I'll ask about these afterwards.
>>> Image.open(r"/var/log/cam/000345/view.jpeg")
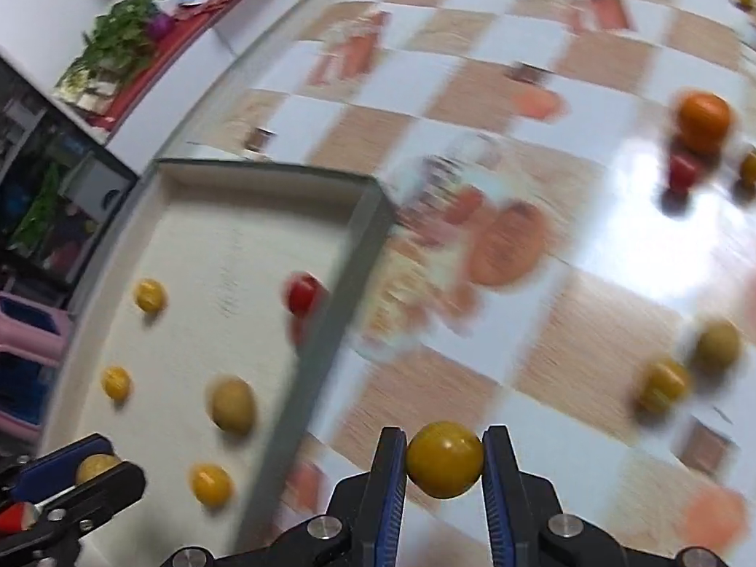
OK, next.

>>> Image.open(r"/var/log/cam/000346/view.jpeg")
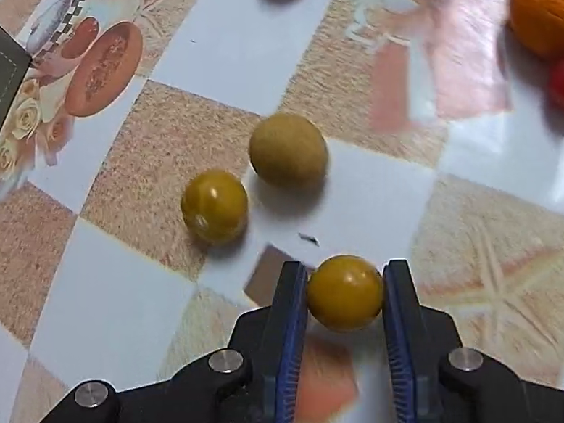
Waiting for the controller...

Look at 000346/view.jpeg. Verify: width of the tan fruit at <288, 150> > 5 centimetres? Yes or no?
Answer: No
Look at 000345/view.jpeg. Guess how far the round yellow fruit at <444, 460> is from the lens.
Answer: 11.4 centimetres
